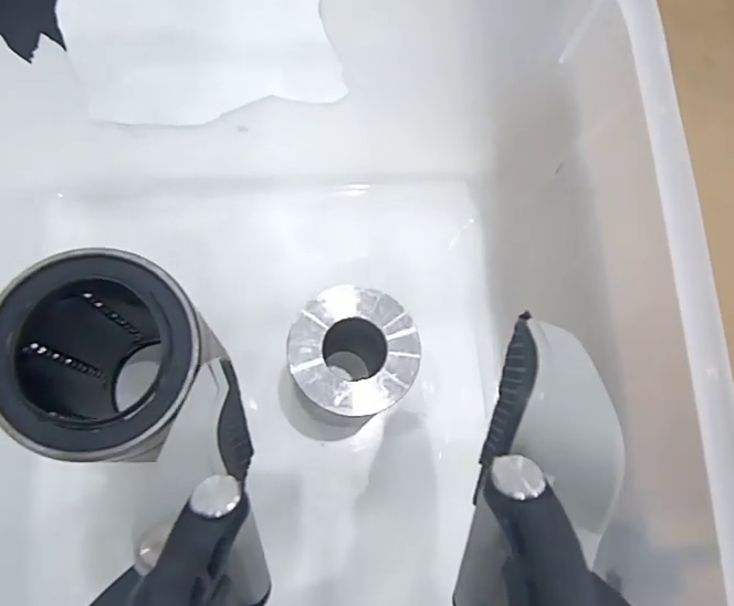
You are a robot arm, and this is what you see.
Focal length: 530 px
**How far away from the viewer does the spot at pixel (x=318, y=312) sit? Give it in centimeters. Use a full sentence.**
In camera coordinates, the spot at pixel (x=318, y=312) has a depth of 15.2 cm.

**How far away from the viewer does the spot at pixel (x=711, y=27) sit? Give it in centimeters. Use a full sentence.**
In camera coordinates, the spot at pixel (x=711, y=27) has a depth of 25.9 cm.

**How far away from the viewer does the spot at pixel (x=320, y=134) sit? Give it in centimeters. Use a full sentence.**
In camera coordinates, the spot at pixel (x=320, y=134) has a depth of 19.1 cm.

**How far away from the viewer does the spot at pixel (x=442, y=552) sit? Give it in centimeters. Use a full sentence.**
In camera coordinates, the spot at pixel (x=442, y=552) has a depth of 18.2 cm.

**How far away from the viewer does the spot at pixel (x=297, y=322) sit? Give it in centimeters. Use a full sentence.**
In camera coordinates, the spot at pixel (x=297, y=322) has a depth of 15.2 cm.

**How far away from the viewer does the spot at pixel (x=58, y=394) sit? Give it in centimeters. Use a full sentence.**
In camera coordinates, the spot at pixel (x=58, y=394) has a depth of 13.9 cm.

